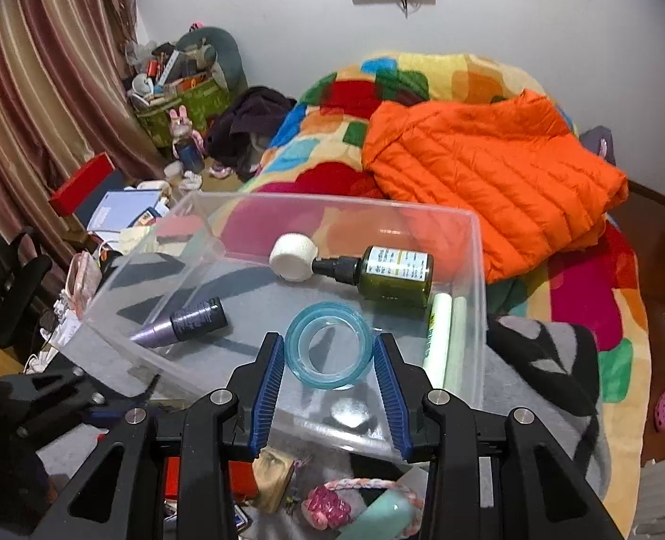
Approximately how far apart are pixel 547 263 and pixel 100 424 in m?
0.542

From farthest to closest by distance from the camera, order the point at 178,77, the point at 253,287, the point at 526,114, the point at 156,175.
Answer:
the point at 156,175 > the point at 178,77 > the point at 526,114 > the point at 253,287

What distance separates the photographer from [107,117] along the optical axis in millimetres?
1163

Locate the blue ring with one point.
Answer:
[328, 352]

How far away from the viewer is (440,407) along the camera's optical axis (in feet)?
0.234

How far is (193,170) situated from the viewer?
3.220ft

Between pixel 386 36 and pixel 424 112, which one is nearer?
pixel 424 112

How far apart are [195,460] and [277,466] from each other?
11.8cm

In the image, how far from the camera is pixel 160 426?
0.065 metres

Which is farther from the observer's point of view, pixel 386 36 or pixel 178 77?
pixel 178 77

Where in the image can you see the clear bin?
(473, 260)

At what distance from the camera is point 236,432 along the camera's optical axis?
6.7 cm

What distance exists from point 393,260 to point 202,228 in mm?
194

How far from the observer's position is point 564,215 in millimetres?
290

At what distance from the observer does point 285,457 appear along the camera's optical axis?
149 mm

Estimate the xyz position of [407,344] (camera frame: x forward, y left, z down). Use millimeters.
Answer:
(203, -55, 54)

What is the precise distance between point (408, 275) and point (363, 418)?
0.101 metres

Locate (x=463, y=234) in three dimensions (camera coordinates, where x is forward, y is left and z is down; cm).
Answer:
(19.4, -9.4, -2.6)

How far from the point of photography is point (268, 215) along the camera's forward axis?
0.802 ft
